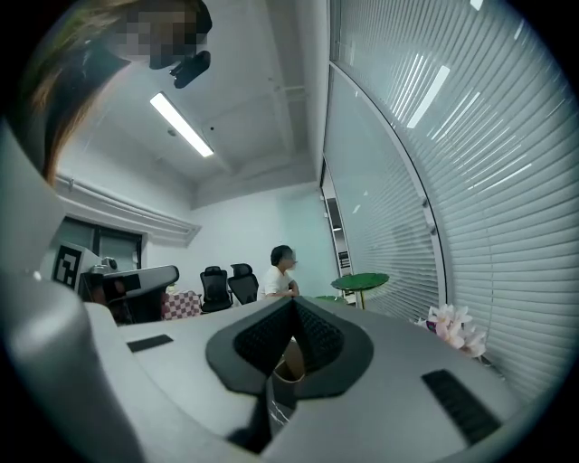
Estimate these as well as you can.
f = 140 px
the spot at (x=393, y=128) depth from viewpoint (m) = 0.41
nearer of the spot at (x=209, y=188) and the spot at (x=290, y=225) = spot at (x=290, y=225)
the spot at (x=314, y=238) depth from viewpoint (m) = 2.43
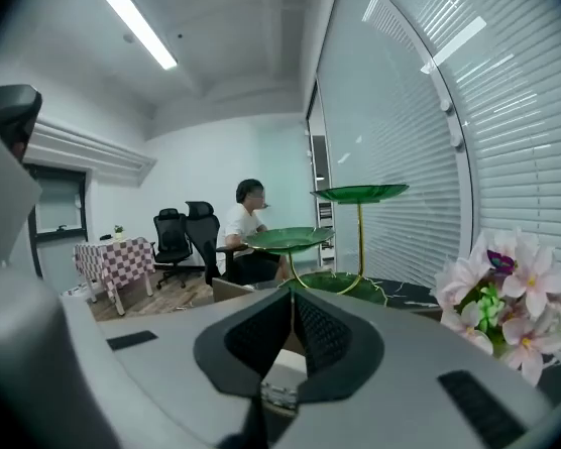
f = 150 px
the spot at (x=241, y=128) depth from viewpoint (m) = 2.17
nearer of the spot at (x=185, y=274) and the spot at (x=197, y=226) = spot at (x=197, y=226)
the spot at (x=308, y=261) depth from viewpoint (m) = 2.39
